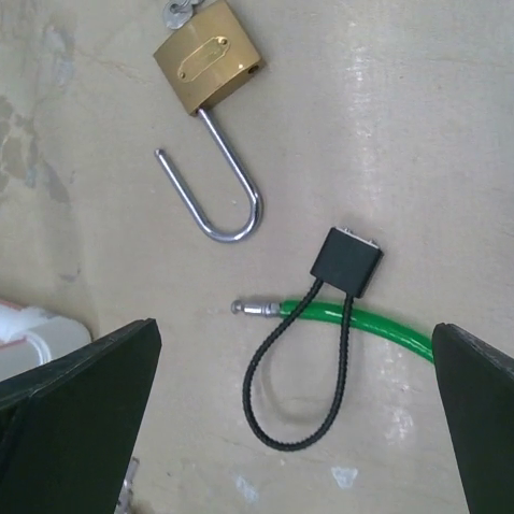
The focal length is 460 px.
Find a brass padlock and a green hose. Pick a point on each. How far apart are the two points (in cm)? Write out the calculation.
Brass padlock: at (209, 57), depth ≈ 27.3 cm
Green hose: at (323, 312), depth ≈ 28.0 cm
Gap in the image plane ≈ 16.6 cm
Depth gap = 28.0 − 27.3 = 0.7 cm
Distance = √(gap in the image plane² + depth gap²) = √(16.6² + 0.7²) = 16.6 cm
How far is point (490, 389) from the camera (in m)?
0.101
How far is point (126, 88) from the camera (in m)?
0.303
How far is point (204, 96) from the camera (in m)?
0.276
